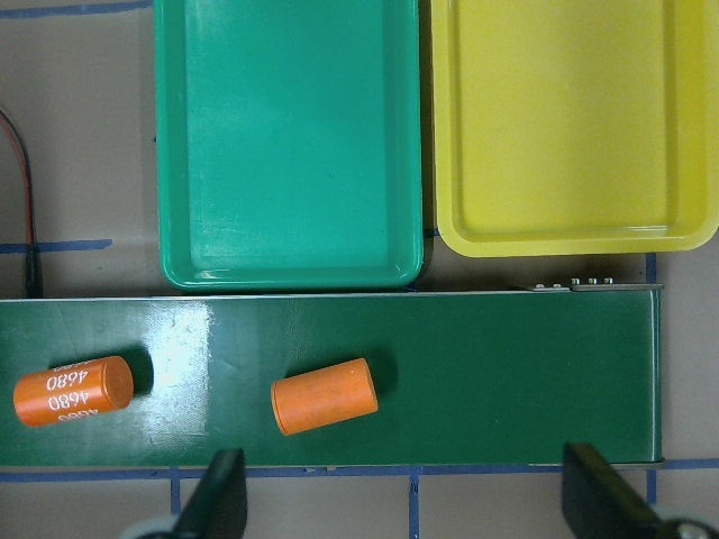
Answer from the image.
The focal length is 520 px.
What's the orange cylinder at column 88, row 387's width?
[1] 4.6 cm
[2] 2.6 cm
[1] 4.6 cm
